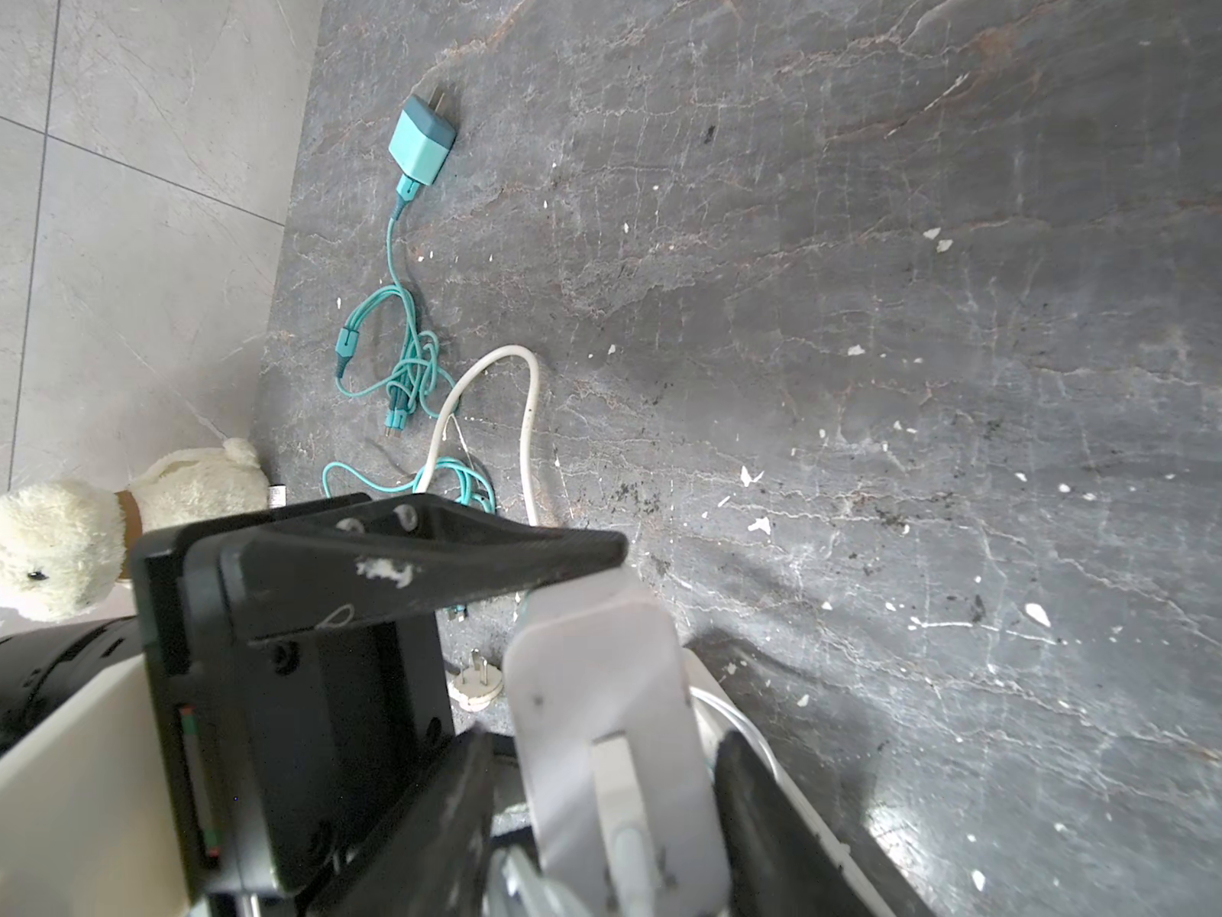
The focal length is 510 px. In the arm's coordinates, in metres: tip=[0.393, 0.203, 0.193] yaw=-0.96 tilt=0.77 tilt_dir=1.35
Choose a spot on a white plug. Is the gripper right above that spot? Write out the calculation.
White plug: at (601, 698)
Spot straight below the gripper: (819, 602)
Offset right in the image ≈ 0.008 m (measured in the arm's xy plane; from this camera angle, the point appears left of the landing spot)
Offset up in the image ≈ 0.014 m (measured in the arm's xy plane; from this camera angle, the point appears below the landing spot)
Image right, in the arm's axes = (cos(yaw), sin(yaw)) = (cos(-0.96), sin(-0.96)) = (0.574, -0.819)
Image up, in the arm's axes = (-sin(yaw), cos(yaw)) = (0.819, 0.574)
Move = offset right * image right + offset up * image up = 0.008 * (0.574, -0.819) + 0.014 * (0.819, 0.574) = (0.016, 0.001) m
Target = tip + move = (0.393, 0.203) + (0.016, 0.001) = (0.409, 0.204) m
Distance to move = sqrt(0.016^2 + 0.001^2) = 0.016 m
Lined up (within 0.02 m)? 0.016 < 0.02, so yes
